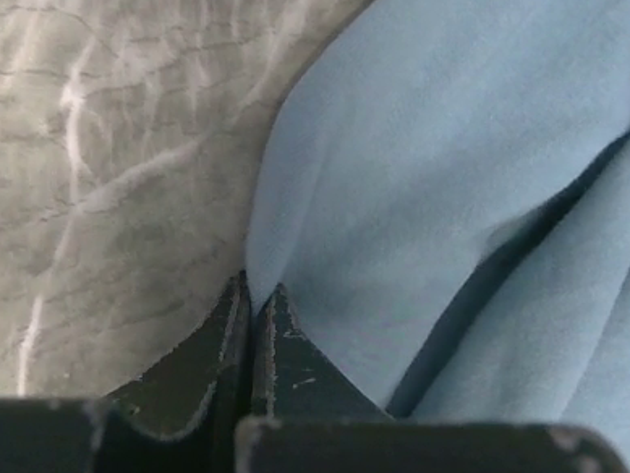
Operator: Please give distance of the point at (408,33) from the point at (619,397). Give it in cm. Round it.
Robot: ~12cm
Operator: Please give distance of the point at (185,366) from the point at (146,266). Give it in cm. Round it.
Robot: ~5cm
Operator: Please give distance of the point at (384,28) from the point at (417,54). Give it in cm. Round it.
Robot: ~1cm
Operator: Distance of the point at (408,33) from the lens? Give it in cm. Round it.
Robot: ~14cm
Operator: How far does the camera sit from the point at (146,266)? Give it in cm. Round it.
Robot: ~14cm
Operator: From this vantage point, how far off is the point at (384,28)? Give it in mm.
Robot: ~138mm
